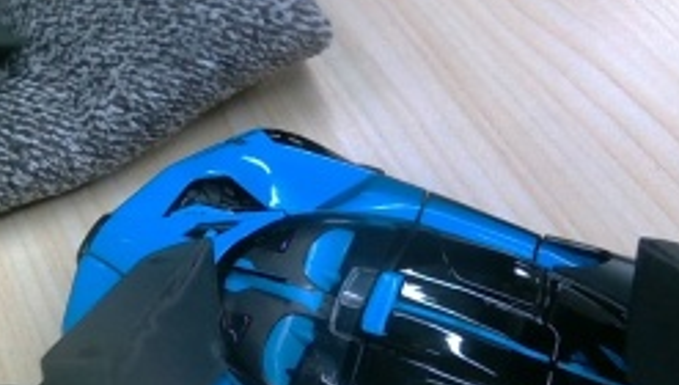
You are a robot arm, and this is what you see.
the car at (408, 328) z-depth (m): 0.100
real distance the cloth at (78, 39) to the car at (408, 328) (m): 0.113
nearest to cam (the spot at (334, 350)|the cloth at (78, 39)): spot at (334, 350)
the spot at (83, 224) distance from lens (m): 0.145
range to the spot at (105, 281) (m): 0.103
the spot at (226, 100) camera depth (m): 0.167
